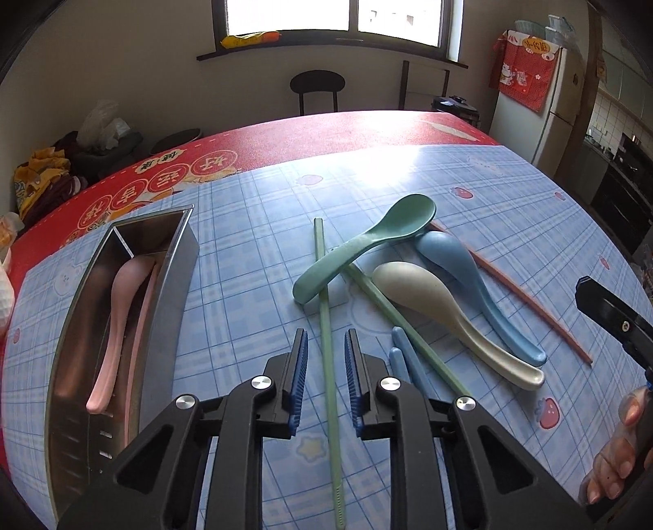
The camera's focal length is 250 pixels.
the black stool at (317,88) depth value: 90 cm
estimated 3D distance, the green spoon at (363,245) to the spot at (509,117): 182 cm
the cream spoon at (449,322) distance from lens: 14 cm
the pink spoon at (112,326) camera distance: 14 cm
depth to the blue spoon at (478,285): 16 cm
